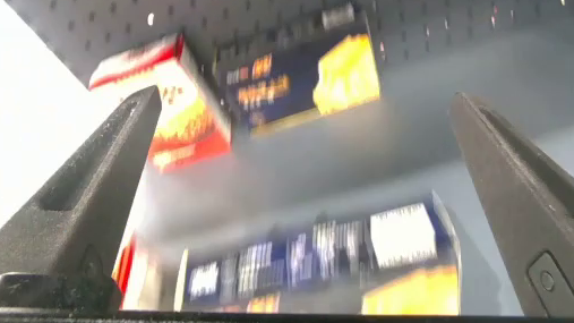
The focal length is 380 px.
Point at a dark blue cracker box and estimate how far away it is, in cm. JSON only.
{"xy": [371, 264], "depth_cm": 31.1}
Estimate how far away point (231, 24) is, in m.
0.338
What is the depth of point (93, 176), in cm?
8.3
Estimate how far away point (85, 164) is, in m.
0.085
